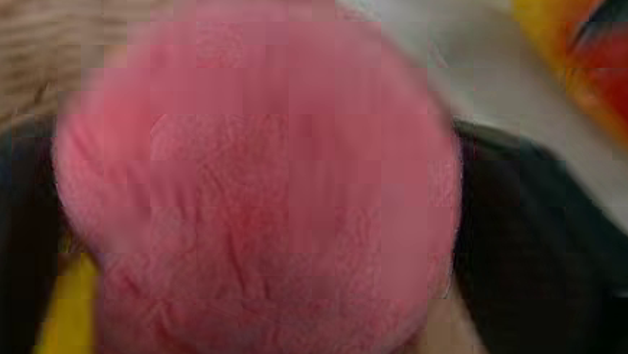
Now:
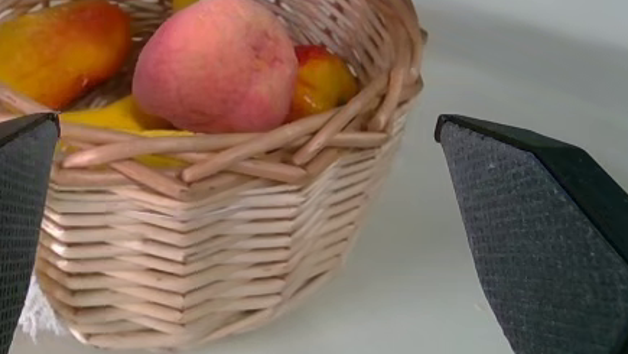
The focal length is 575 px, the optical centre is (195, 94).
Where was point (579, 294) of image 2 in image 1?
on the gripper
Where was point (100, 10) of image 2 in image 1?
out of view
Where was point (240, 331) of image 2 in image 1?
out of view
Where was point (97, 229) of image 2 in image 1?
out of view
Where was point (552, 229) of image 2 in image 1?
on the gripper
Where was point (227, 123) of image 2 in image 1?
out of view
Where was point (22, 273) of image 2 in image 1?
on the gripper
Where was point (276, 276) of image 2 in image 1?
out of view
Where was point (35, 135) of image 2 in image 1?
on the gripper
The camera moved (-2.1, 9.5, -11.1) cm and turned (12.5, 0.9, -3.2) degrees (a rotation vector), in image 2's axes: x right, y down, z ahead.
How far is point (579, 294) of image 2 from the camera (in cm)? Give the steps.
Same point in image 1: it moves with the camera, so can't triangulate
Depth ≈ 6.7 cm
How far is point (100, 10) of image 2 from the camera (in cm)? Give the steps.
Same point in image 1: out of view, so can't triangulate
Depth ≈ 28.7 cm
